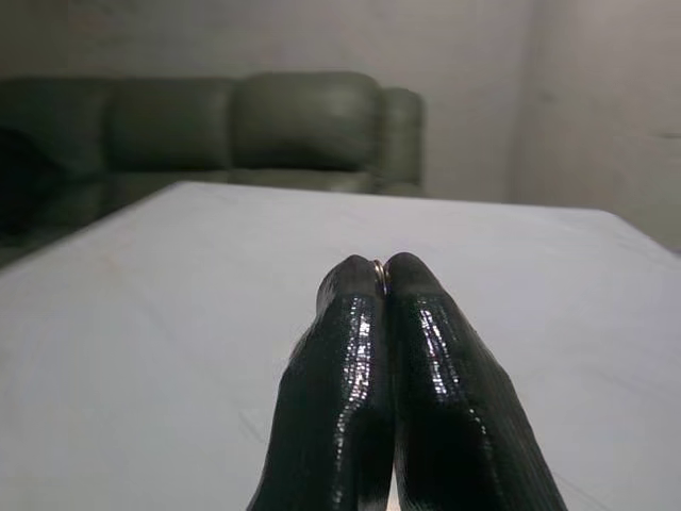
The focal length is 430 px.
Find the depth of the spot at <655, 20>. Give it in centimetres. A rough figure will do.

82

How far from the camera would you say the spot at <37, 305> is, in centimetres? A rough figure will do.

39

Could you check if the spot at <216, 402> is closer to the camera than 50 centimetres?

Yes.

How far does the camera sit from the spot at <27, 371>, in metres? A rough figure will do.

0.31

